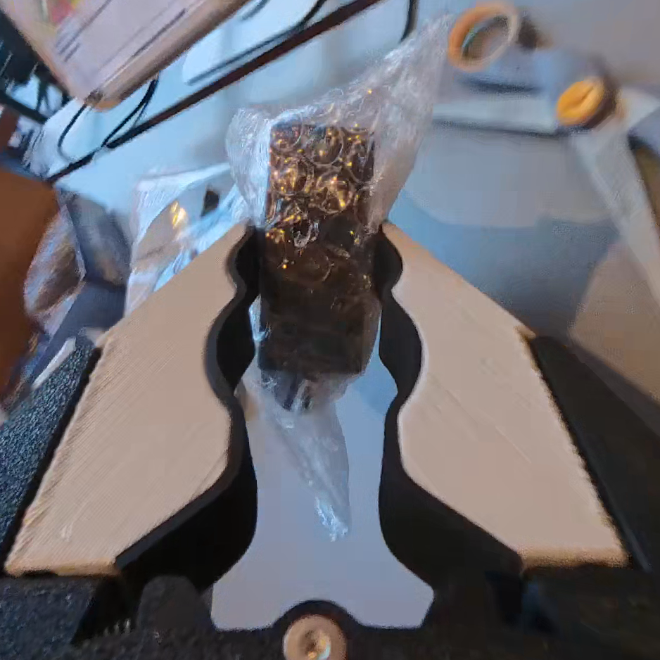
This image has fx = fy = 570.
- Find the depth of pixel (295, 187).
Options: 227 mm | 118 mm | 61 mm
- 118 mm
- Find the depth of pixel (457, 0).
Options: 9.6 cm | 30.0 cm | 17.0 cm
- 30.0 cm
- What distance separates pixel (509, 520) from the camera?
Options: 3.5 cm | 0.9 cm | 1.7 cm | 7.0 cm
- 7.0 cm
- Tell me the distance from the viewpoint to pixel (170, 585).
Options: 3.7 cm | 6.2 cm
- 6.2 cm
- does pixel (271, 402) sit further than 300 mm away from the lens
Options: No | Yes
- No
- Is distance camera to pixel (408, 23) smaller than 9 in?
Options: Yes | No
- No
